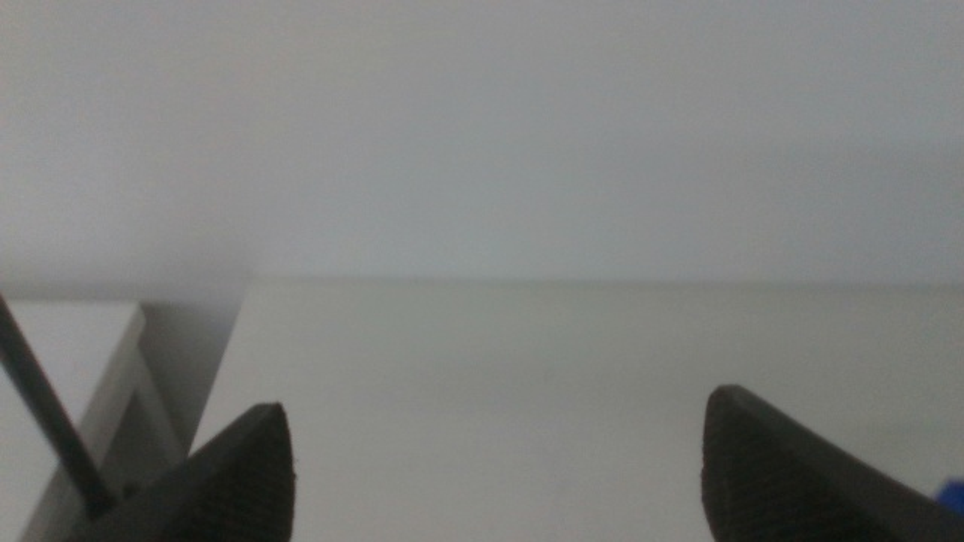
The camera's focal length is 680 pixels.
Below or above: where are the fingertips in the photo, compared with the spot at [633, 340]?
Below
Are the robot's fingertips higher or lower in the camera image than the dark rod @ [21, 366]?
Lower
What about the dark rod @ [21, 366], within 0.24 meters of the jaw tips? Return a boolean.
False
